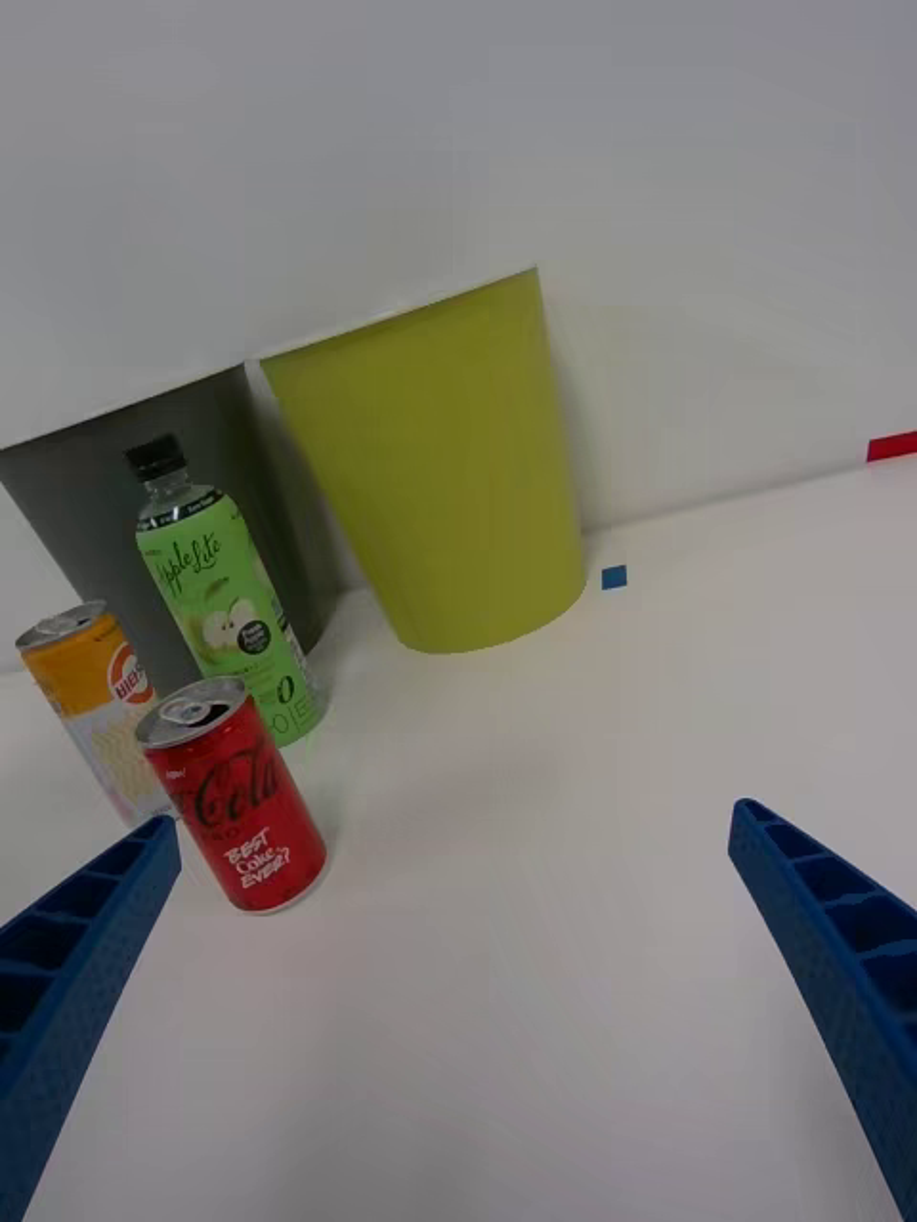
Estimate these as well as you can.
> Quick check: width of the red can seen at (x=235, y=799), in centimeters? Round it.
The width of the red can seen at (x=235, y=799) is 5 cm.
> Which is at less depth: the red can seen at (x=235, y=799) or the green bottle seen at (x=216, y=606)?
Looking at the red can seen at (x=235, y=799) and the green bottle seen at (x=216, y=606), the camera sits closer to the red can.
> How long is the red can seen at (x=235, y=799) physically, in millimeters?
The span of the red can seen at (x=235, y=799) along its longest direction is 112 mm.
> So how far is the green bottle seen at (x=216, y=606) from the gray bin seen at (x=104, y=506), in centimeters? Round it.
The 3D distance between the green bottle seen at (x=216, y=606) and the gray bin seen at (x=104, y=506) comes to 11 cm.
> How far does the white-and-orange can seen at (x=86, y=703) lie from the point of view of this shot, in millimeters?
In camera coordinates, the white-and-orange can seen at (x=86, y=703) has a depth of 411 mm.
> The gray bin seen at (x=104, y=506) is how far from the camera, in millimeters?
The gray bin seen at (x=104, y=506) lies at roughly 487 mm from the camera.
